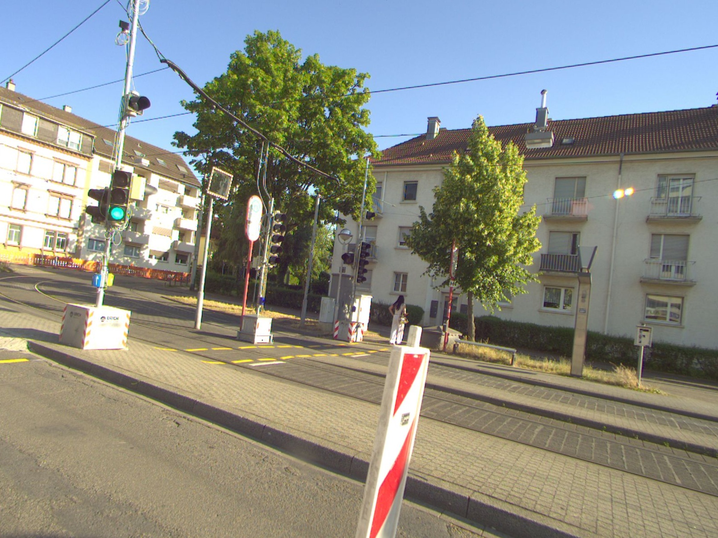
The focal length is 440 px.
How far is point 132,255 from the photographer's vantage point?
49.8 meters

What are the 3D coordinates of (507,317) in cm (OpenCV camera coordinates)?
(838, 265, 2542)

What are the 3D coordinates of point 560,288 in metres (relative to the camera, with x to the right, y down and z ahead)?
(10.89, 1.04, 24.55)

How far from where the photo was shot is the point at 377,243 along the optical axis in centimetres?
2980

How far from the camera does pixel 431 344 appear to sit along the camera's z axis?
1519 cm

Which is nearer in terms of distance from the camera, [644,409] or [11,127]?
[644,409]

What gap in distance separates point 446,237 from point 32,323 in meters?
11.3

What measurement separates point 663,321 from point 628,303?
1645 mm

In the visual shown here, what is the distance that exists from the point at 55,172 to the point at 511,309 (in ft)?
144

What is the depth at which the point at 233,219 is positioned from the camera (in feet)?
109

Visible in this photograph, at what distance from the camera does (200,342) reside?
395 inches

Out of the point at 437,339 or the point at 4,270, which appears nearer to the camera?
the point at 437,339

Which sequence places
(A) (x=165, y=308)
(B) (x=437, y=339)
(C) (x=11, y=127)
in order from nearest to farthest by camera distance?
(B) (x=437, y=339) < (A) (x=165, y=308) < (C) (x=11, y=127)

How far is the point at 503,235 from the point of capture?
13.8 meters

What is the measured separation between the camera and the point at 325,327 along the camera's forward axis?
1588 cm

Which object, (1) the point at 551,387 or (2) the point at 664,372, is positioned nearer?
(1) the point at 551,387

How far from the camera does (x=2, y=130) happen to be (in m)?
38.3

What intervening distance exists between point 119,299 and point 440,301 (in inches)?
712

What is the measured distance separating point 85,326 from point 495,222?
11.1m

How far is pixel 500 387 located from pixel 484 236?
5.02 meters

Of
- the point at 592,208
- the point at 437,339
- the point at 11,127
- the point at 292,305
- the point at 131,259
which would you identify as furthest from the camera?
the point at 131,259

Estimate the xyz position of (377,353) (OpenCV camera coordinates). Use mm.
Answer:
(528, 2406, 12949)

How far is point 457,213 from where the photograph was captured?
13.7 meters
